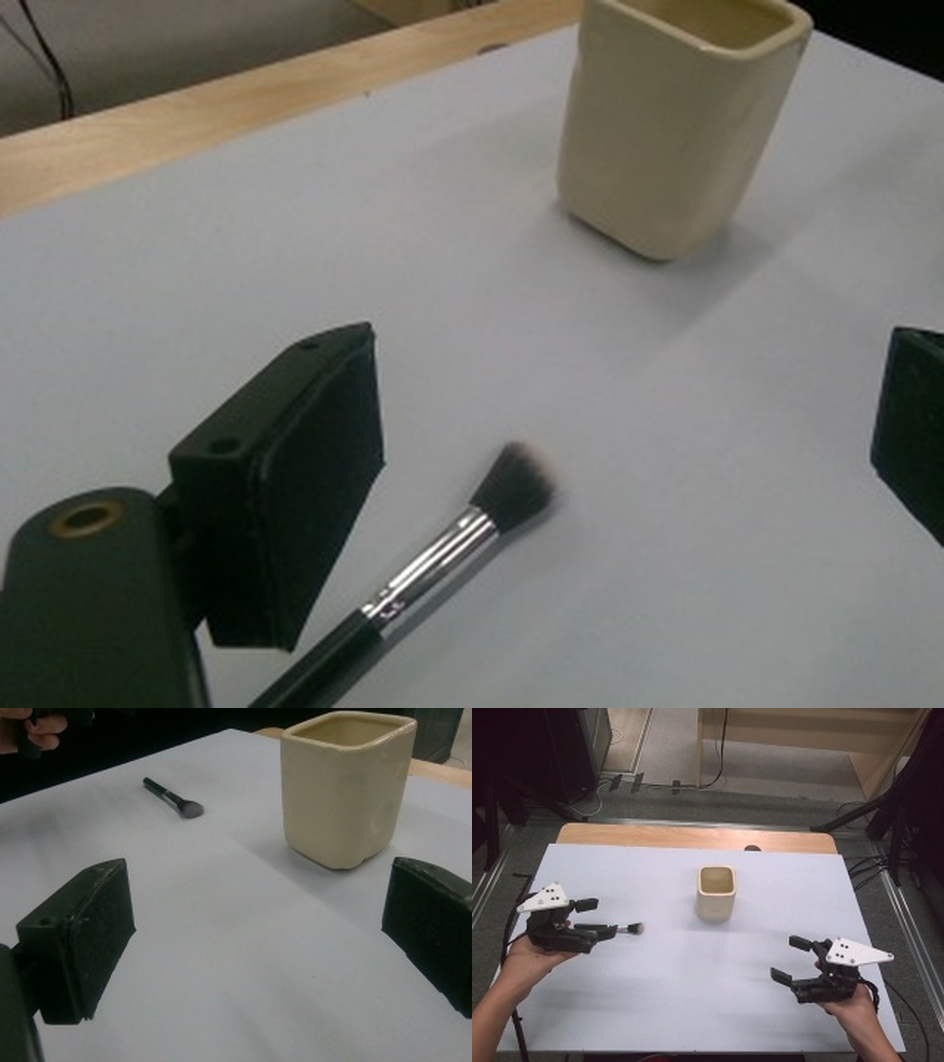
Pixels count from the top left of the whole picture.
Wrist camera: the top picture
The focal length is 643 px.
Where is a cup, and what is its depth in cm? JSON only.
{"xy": [677, 125], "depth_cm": 26.3}
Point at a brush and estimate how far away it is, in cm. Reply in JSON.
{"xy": [453, 555], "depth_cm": 20.3}
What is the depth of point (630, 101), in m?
0.270
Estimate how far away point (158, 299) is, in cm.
25.8
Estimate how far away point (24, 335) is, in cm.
23.6
